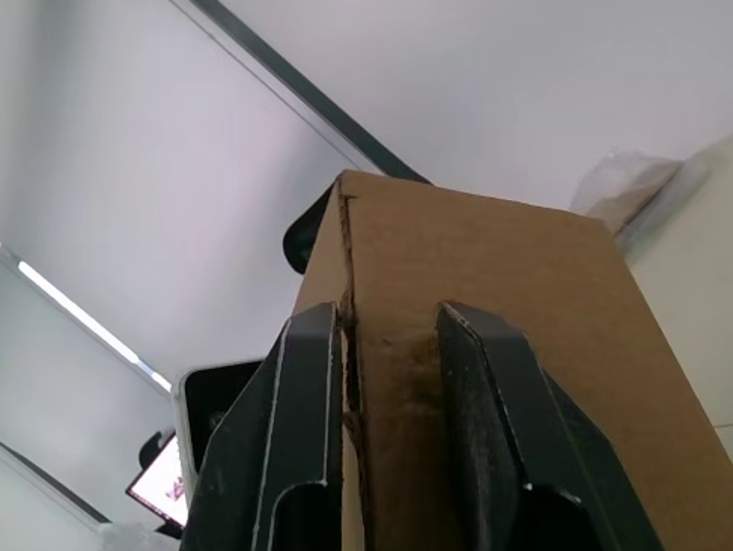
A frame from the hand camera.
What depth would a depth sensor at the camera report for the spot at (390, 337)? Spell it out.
ten centimetres

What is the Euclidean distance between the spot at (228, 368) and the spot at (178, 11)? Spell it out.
one hundred nineteen centimetres

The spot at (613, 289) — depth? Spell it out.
fourteen centimetres

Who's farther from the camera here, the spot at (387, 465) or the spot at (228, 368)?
the spot at (228, 368)

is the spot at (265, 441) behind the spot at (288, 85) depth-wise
no

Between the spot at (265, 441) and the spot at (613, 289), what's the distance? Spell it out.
ten centimetres

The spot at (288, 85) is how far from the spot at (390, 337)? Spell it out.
one hundred nineteen centimetres

